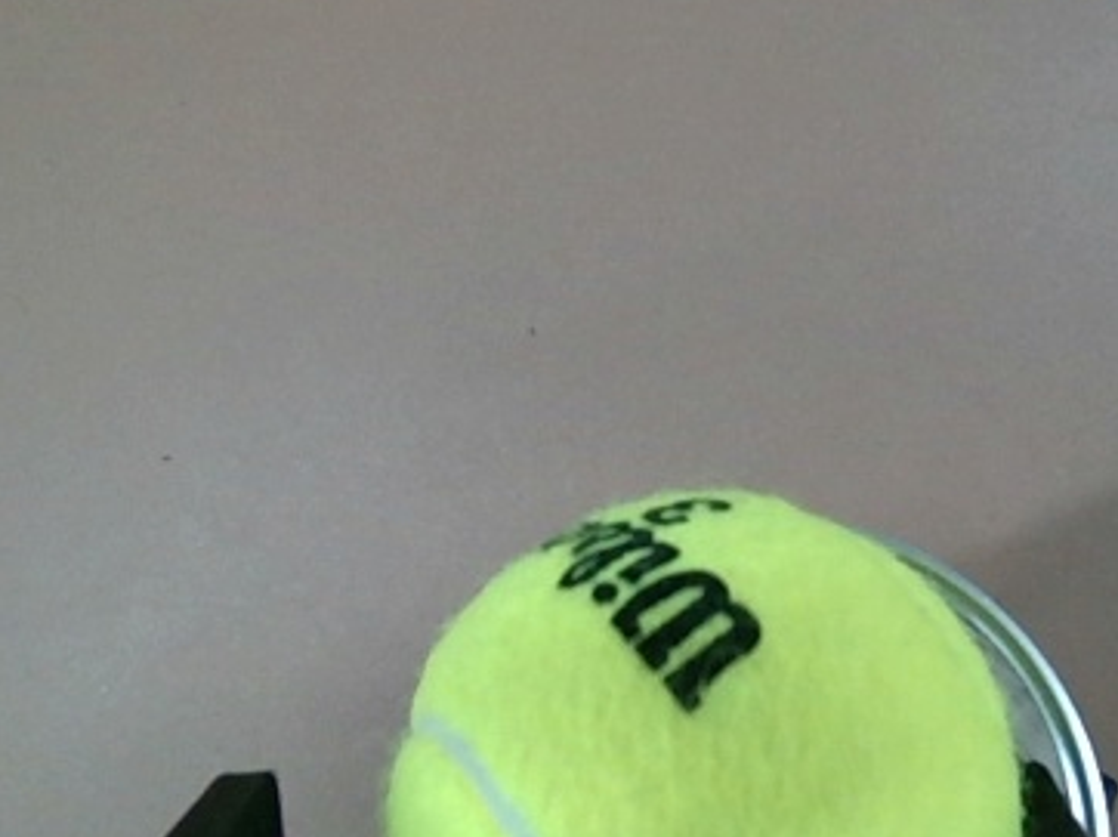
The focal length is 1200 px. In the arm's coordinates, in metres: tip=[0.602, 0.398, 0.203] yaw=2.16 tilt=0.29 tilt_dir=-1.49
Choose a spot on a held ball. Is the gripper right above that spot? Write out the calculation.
Held ball: at (705, 795)
Spot straight below the gripper: (639, 788)
Offset right in the image: about 0.022 m
Offset up in the image: about 0.015 m
Image right, in the arm's axes = (cos(yaw), sin(yaw)) = (cos(2.16), sin(2.16)) = (-0.556, 0.831)
Image up, in the arm's axes = (-sin(yaw), cos(yaw)) = (-0.831, -0.556)
Move = offset right * image right + offset up * image up = 0.022 * (-0.556, 0.831) + 0.015 * (-0.831, -0.556) = (-0.025, 0.010) m
Target = tip + move = (0.602, 0.398) + (-0.025, 0.010) = (0.577, 0.408) m
Distance to move = sqrt((-0.025)^2 + 0.010^2) = 0.027 m
Lined up (within 0.02 m)? 0.027 >= 0.02, so no
